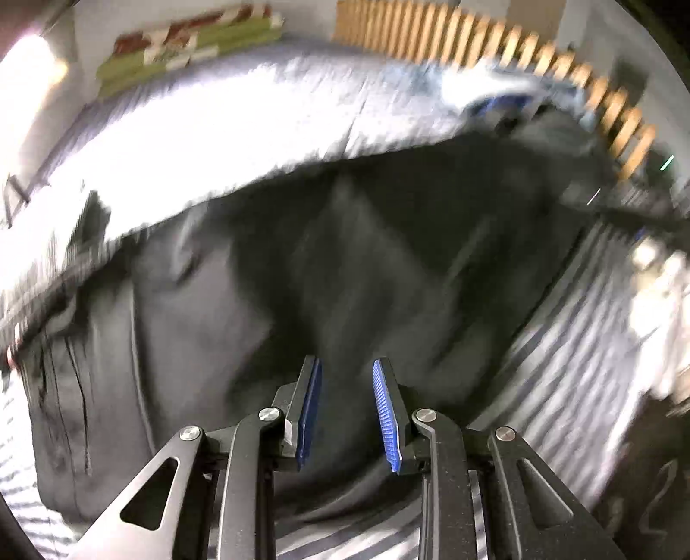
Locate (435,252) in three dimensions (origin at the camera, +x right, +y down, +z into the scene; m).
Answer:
(0.067, -0.032, 0.185)

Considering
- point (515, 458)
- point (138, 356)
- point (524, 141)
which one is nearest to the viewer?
point (515, 458)

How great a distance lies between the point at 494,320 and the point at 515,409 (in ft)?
0.211

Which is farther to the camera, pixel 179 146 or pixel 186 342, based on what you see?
pixel 179 146

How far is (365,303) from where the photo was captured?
162 mm

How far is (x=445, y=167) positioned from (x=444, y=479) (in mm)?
276

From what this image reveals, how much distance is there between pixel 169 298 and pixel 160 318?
0.61 inches

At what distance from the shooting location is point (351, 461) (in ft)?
0.390

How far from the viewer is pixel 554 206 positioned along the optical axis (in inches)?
9.37

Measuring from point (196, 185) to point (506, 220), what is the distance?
0.300 meters

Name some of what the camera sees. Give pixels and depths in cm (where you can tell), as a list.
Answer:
- dark grey fabric pants (301, 267): 17.1 cm
- grey-and-white striped bed sheet (573, 327)

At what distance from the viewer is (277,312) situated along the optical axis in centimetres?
15.5

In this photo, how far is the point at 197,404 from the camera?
125 mm

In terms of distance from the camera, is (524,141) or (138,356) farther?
(524,141)

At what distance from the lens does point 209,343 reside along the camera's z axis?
14.2cm

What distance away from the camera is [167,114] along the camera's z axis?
310 millimetres

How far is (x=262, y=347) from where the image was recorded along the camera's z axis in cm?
14.4

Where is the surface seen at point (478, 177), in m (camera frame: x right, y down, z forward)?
(0.147, -0.130, 0.241)
